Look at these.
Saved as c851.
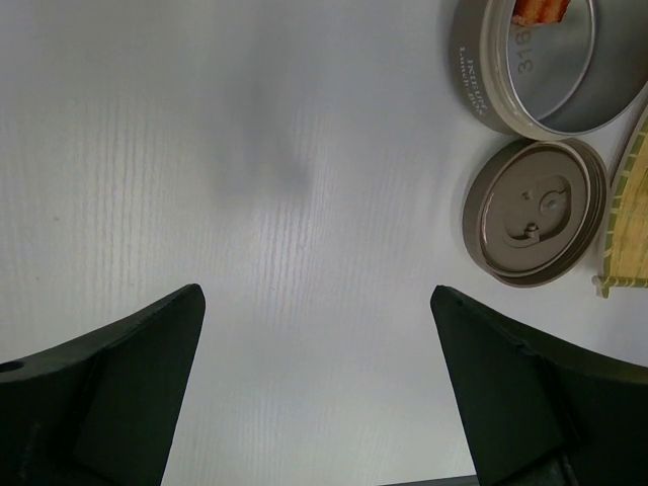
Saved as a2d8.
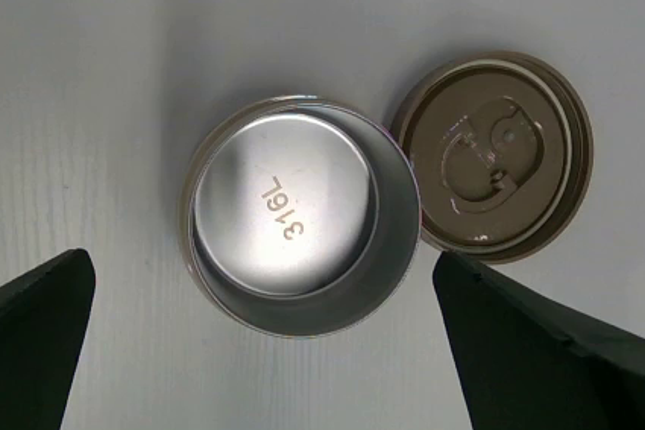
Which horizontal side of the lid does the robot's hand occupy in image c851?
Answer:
left
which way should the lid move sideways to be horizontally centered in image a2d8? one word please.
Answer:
left
